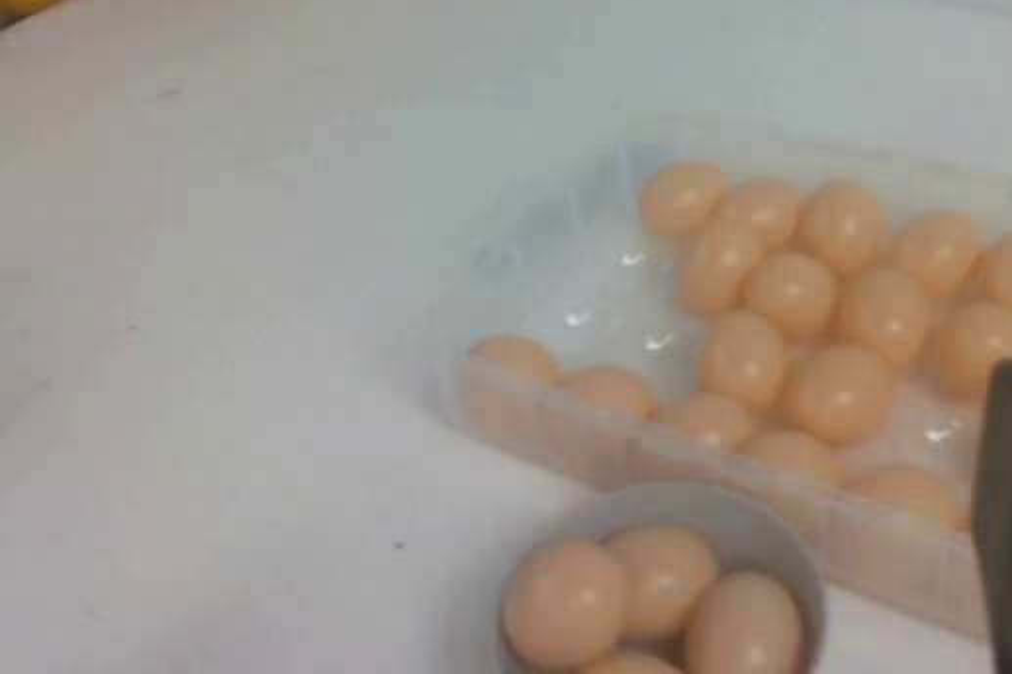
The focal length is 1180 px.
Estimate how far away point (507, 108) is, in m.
0.777
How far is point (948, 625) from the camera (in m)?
0.446
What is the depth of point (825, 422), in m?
0.491
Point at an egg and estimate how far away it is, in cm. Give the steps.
Location: (568, 596)
Edges: (504, 605), (627, 605)
Size in pixels = 627 - 504 = 123 px
True size ≈ 4.5 cm
Distance = focal length · true size / size in pixels = 1180 · 4.5 / 123 = 43.2 cm
